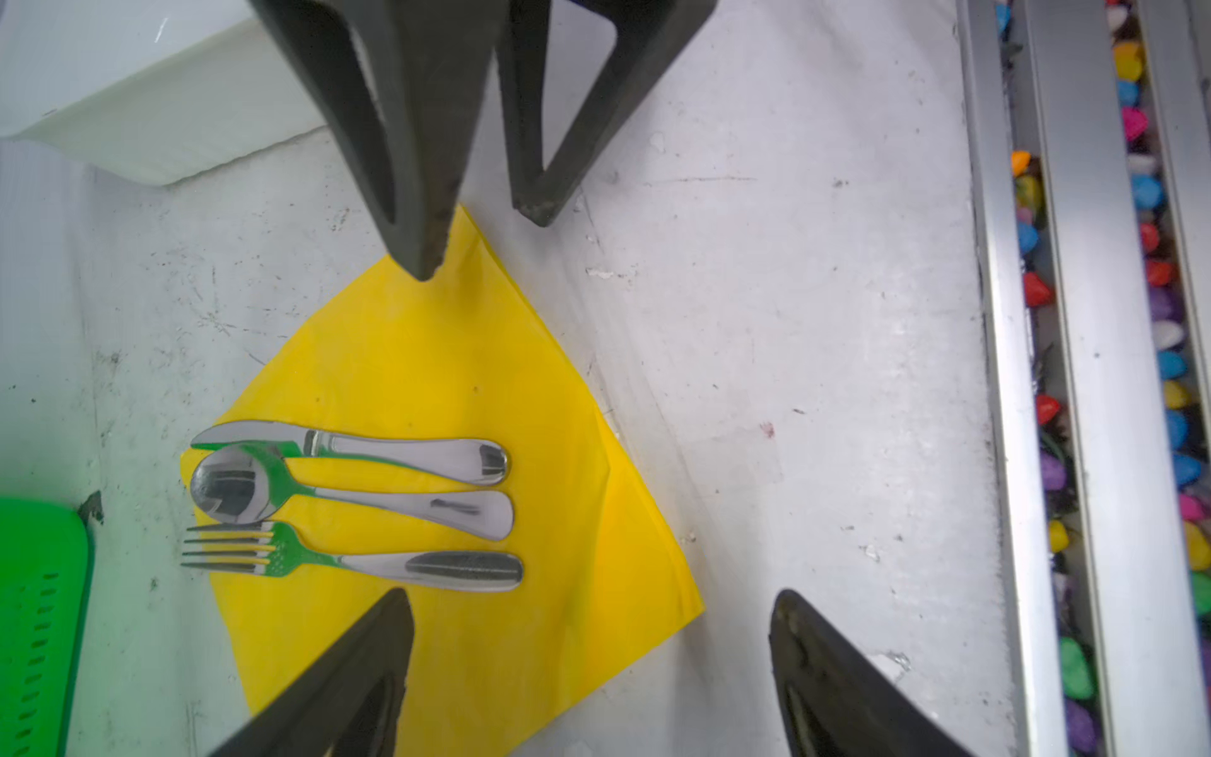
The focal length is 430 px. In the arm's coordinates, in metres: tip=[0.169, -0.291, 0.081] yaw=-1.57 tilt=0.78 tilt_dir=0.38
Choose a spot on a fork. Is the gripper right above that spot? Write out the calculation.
Fork: pixel (267, 550)
Going straight down, the gripper lands at: (645, 573)
Offset right in the picture: about -0.179 m
Offset up in the picture: about 0.000 m
Picture right, in the arm's axes = (cos(yaw), sin(yaw)) = (cos(-1.57), sin(-1.57)) = (0.001, -1.000)
Picture up, in the arm's axes = (-sin(yaw), cos(yaw)) = (1.000, 0.001)
Move = offset right * picture right + offset up * picture up = -0.179 * (0.001, -1.000) + 0.000 * (1.000, 0.001) = (0.000, 0.179) m
Goal = tip + move = (0.169, -0.291) + (0.000, 0.179) = (0.169, -0.112) m
Distance to move = sqrt(0.000^2 + 0.179^2) = 0.179 m
Lined up (within 0.02 m)? 0.179 >= 0.02, so no
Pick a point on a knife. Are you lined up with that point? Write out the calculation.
Knife: pixel (473, 461)
Going straight down, the gripper lands at: (645, 573)
Offset right in the picture: about -0.070 m
Offset up in the picture: about 0.036 m
Picture right, in the arm's axes = (cos(yaw), sin(yaw)) = (cos(-1.57), sin(-1.57)) = (0.001, -1.000)
Picture up, in the arm's axes = (-sin(yaw), cos(yaw)) = (1.000, 0.001)
Move = offset right * picture right + offset up * picture up = -0.070 * (0.001, -1.000) + 0.036 * (1.000, 0.001) = (0.036, 0.070) m
Goal = tip + move = (0.169, -0.291) + (0.036, 0.070) = (0.205, -0.221) m
Distance to move = sqrt(0.036^2 + 0.070^2) = 0.079 m
Lined up (within 0.02 m)? 0.079 >= 0.02, so no
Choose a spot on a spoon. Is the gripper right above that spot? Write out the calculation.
Spoon: pixel (241, 484)
Going straight down, the gripper lands at: (645, 573)
Offset right in the picture: about -0.184 m
Offset up in the picture: about 0.028 m
Picture right, in the arm's axes = (cos(yaw), sin(yaw)) = (cos(-1.57), sin(-1.57)) = (0.001, -1.000)
Picture up, in the arm's axes = (-sin(yaw), cos(yaw)) = (1.000, 0.001)
Move = offset right * picture right + offset up * picture up = -0.184 * (0.001, -1.000) + 0.028 * (1.000, 0.001) = (0.028, 0.184) m
Goal = tip + move = (0.169, -0.291) + (0.028, 0.184) = (0.197, -0.107) m
Distance to move = sqrt(0.028^2 + 0.184^2) = 0.186 m
Lined up (within 0.02 m)? 0.186 >= 0.02, so no
